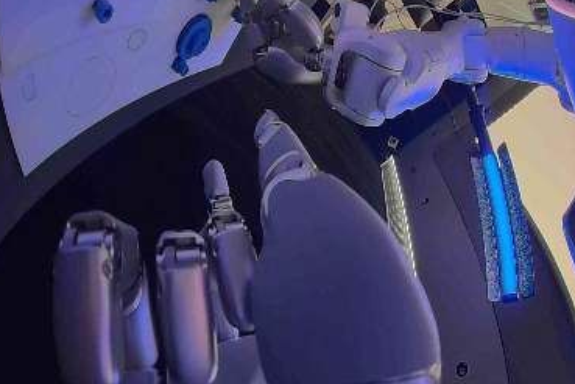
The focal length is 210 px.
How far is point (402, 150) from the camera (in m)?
2.408
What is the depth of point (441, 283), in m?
1.158
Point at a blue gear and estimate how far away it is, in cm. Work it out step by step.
Pixel: (194, 38)
Edge pixels: (180, 58), (208, 16)
Span in the image = √((208 − 180)² + (58 − 16)²) = 50 px
Physical span ≈ 6.1 cm
Distance = focal length × physical span ÷ span in the image = 210 × 6.1 ÷ 50 = 25.6 cm
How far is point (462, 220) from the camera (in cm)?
124.5
